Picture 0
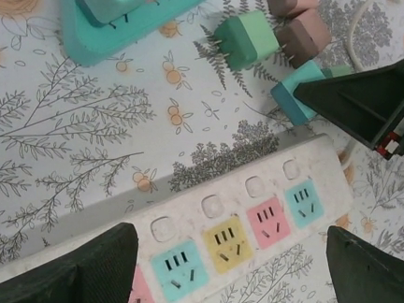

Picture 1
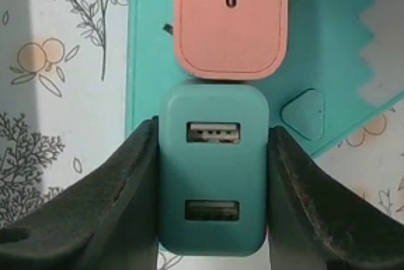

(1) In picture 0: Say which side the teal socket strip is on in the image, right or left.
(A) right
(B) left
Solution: (B) left
